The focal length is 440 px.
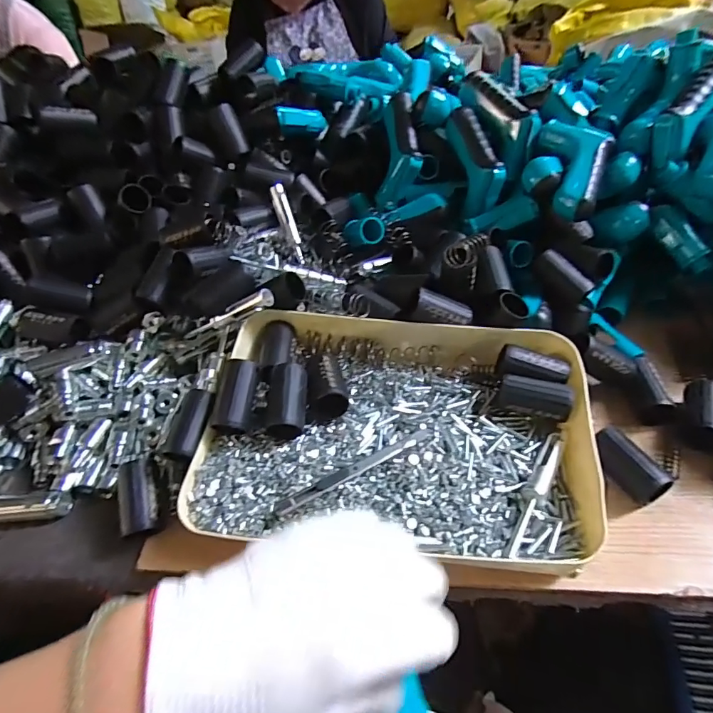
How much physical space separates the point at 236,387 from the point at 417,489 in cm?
17.6

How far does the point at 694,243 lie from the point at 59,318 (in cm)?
68.1

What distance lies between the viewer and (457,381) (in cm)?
45.0

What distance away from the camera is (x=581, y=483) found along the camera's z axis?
1.160 ft

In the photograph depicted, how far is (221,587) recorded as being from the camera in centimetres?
21.2

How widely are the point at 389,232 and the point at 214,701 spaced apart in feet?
1.54

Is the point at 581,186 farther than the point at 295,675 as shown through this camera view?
Yes

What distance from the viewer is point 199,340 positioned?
504 millimetres

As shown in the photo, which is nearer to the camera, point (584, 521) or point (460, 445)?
point (584, 521)

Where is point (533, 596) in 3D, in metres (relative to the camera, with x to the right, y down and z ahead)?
(0.137, 0.185, 0.341)

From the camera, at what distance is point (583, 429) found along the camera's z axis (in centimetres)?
36.7

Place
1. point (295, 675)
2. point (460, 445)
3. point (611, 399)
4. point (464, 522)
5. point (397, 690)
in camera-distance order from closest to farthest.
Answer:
point (295, 675)
point (397, 690)
point (464, 522)
point (460, 445)
point (611, 399)

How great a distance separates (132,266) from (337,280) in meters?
0.22

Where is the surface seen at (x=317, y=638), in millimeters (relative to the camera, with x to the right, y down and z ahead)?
(-17, 121, 191)

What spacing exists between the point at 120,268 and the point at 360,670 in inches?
18.03

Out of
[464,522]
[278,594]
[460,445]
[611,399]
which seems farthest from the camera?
[611,399]

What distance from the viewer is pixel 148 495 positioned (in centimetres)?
38.1

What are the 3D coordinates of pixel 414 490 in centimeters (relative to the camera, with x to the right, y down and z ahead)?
(4.7, 10.8, 35.8)

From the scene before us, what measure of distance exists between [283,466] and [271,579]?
0.17m

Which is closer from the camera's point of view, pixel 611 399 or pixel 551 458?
pixel 551 458

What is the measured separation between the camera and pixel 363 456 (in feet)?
1.22

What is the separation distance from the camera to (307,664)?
0.608ft

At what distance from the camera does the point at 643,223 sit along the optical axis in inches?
18.61
